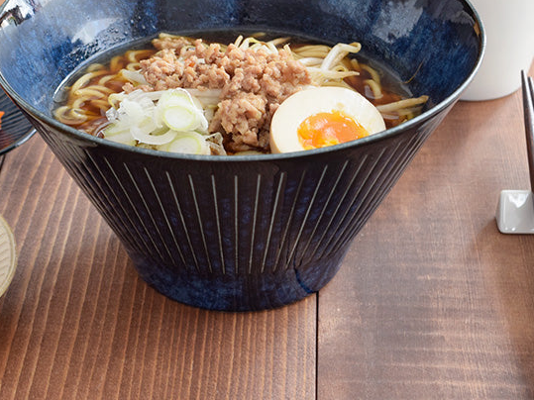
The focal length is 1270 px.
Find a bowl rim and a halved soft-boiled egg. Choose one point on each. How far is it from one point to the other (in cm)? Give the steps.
Bowl rim: pixel (256, 155), depth ≈ 47.7 cm
Halved soft-boiled egg: pixel (322, 119), depth ≈ 56.6 cm
Gap across the image ≈ 3.3 cm
Depth gap = 56.6 - 47.7 = 8.9 cm
Straight-line distance = √(gap across the image² + depth gap²) = √(3.3² + 8.9²) = 9.5 cm
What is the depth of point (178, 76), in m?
0.605
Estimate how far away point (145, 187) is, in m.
0.505
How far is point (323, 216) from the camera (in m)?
0.526
